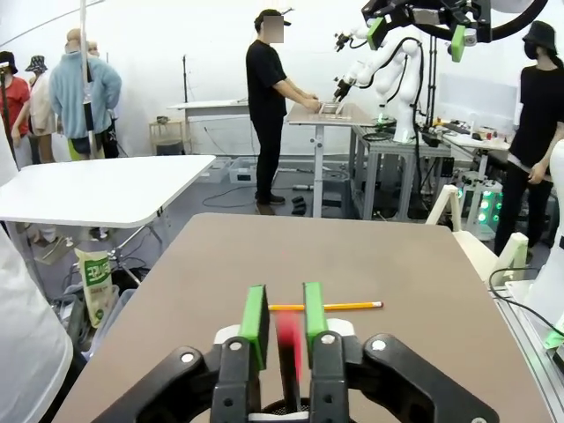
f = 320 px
pixel 209,150 camera range	4.42 m.
pixel 233,103 camera range	3.22 m.
pixel 425,132 camera range	2.39 m.
pixel 529,272 camera range	0.71 m.
pixel 107,108 camera range	2.17 m.
pixel 169,279 camera range	0.52 m.
pixel 529,272–pixel 169,279 distance	0.91 m.
est. distance pixel 233,103 to pixel 107,108	1.40 m.
